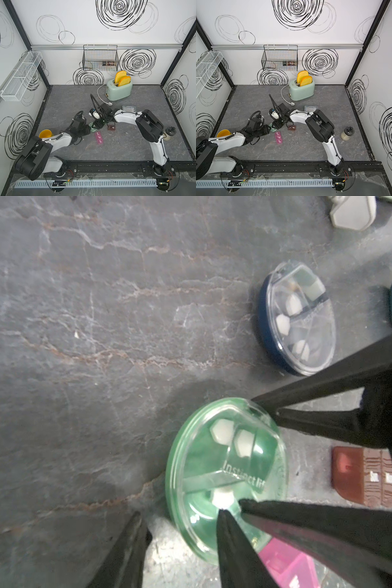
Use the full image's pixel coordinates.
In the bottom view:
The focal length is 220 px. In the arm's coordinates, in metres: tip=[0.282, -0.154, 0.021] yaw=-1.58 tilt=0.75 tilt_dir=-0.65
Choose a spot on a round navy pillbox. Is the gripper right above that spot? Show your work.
Round navy pillbox: pixel (299, 321)
Where the gripper would land: (178, 516)
Error right in the picture ≈ 0.098 m
Error up in the picture ≈ 0.104 m
Picture right, in the arm's axes = (cos(yaw), sin(yaw)) = (cos(-1.58), sin(-1.58)) = (-0.009, -1.000)
Picture up, in the arm's axes = (-sin(yaw), cos(yaw)) = (1.000, -0.009)
Move = error right × picture right + error up × picture up = 0.098 × (-0.009, -1.000) + 0.104 × (1.000, -0.009) = (0.103, -0.099) m
Goal = tip + move = (0.282, -0.154) + (0.103, -0.099) = (0.385, -0.253) m
Distance to move = √(0.103² + (-0.099)²) = 0.143 m
Lined up (within 0.02 m)? 0.143 ≥ 0.02, so no
